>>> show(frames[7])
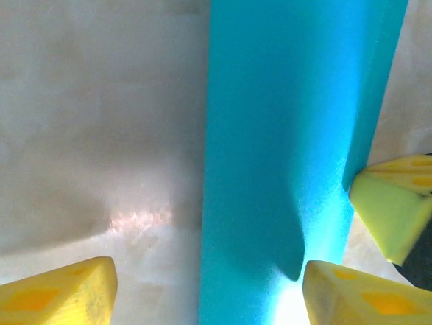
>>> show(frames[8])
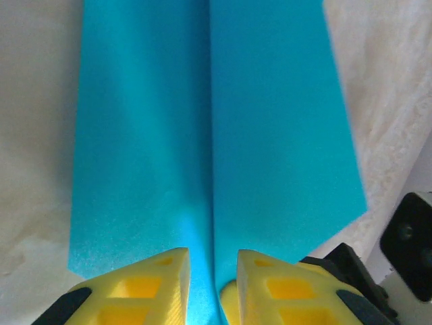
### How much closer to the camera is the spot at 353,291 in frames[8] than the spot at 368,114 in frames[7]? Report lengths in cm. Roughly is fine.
6

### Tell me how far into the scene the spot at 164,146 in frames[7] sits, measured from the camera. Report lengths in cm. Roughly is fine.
10

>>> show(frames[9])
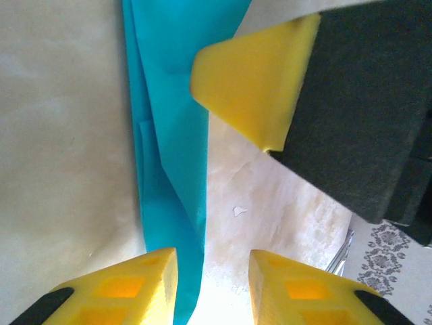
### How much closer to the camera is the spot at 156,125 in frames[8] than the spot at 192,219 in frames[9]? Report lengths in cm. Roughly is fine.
3

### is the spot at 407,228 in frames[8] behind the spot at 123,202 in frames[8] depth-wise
yes

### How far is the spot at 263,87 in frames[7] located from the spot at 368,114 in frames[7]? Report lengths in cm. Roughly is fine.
6

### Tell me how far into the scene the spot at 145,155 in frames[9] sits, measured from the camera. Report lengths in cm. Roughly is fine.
9

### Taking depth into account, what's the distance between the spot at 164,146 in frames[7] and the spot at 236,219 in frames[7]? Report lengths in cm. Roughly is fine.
4

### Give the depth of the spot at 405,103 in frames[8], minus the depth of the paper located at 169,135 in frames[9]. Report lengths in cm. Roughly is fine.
20

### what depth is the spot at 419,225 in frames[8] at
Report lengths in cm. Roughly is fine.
13

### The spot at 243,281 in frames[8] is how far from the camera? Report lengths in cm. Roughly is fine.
8

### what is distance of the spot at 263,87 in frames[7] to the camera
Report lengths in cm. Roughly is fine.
10

